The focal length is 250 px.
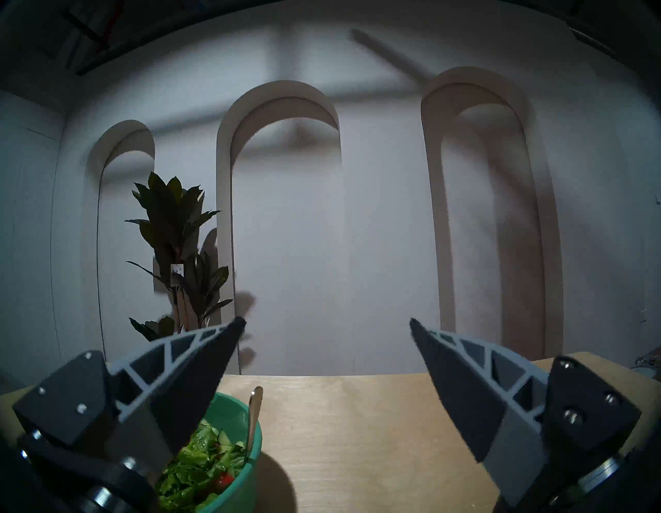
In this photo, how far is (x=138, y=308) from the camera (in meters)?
1.76

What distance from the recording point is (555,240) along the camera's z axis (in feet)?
4.39

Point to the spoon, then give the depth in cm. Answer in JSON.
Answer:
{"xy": [252, 422], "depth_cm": 16.5}

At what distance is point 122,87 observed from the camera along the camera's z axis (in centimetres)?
167.8

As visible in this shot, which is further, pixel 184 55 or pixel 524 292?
pixel 184 55

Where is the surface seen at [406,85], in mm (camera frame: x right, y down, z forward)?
(496, -1061, 1445)

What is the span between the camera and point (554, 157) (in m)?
1.33

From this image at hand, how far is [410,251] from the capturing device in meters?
1.40

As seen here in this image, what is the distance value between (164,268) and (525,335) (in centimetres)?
222.7

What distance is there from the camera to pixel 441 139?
159.8cm

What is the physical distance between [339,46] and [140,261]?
210.0 cm

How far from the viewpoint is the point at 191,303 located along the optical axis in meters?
1.40

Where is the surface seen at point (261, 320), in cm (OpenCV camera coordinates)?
(-43.9, 43.3, 166.8)

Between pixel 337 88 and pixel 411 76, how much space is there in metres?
0.48

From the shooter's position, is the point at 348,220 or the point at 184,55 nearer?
the point at 348,220

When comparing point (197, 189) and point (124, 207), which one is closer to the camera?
point (197, 189)

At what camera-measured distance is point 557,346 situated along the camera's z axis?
4.255ft

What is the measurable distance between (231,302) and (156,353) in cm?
170.0
